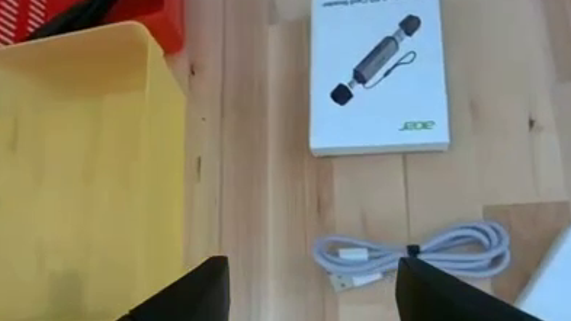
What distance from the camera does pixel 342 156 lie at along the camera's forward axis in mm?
311

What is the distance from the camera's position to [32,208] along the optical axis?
0.351 meters

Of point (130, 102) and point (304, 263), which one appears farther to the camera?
point (130, 102)

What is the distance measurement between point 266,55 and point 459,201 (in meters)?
0.168

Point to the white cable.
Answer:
(408, 252)

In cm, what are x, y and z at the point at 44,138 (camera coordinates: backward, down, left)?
(-36.9, -1.7, 19.1)

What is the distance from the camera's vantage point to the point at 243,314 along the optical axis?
290 millimetres

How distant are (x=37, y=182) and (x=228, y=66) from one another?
0.173 metres

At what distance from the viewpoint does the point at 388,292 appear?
27.6cm

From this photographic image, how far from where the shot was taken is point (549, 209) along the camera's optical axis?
0.272 m

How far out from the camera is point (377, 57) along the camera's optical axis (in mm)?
308

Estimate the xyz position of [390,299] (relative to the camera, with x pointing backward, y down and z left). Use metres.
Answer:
(-0.274, 0.083, -0.062)

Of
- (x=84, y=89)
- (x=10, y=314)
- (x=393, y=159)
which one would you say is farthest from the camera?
(x=84, y=89)

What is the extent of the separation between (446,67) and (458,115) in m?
0.035

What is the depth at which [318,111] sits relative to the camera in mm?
306

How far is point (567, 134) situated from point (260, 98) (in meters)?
0.195

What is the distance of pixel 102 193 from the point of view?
0.341 metres

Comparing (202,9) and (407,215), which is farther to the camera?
(202,9)
